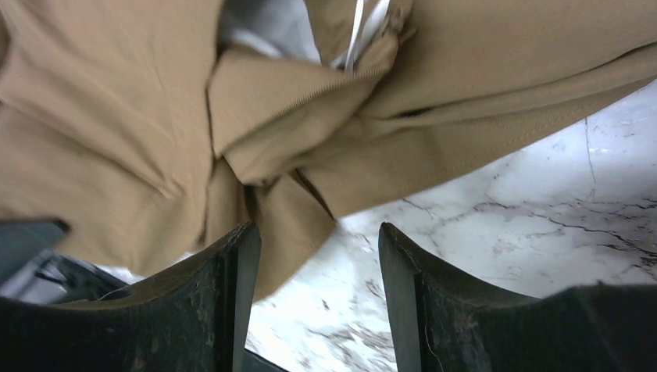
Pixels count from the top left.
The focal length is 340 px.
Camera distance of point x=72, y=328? About 4.6 cm from the camera.
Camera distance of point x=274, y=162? About 16.7 cm from the camera.
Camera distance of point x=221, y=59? About 13.2 cm from the camera.
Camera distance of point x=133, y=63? About 16.7 cm from the camera.
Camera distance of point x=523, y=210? About 16.1 cm from the camera.
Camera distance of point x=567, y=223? About 15.4 cm from the camera.
